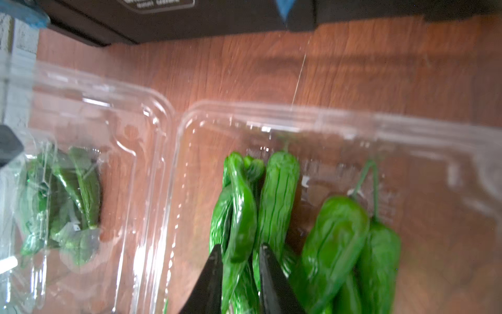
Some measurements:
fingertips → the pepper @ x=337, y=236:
47 mm
